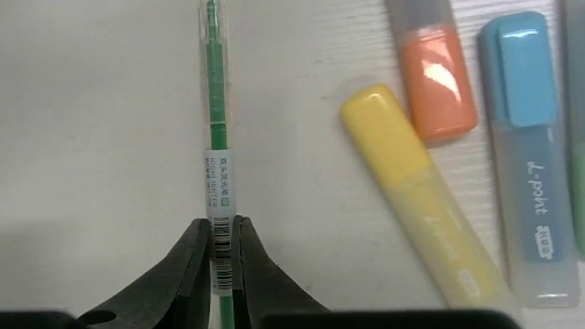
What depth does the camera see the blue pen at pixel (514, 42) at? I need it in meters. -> About 0.175 meters.
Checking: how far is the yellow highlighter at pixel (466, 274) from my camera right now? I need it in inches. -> About 7.3 inches.
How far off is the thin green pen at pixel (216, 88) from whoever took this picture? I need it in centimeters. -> About 14.0 centimeters.
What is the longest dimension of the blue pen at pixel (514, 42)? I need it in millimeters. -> About 115 millimeters.
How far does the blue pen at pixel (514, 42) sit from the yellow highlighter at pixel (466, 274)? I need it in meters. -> About 0.093 meters.
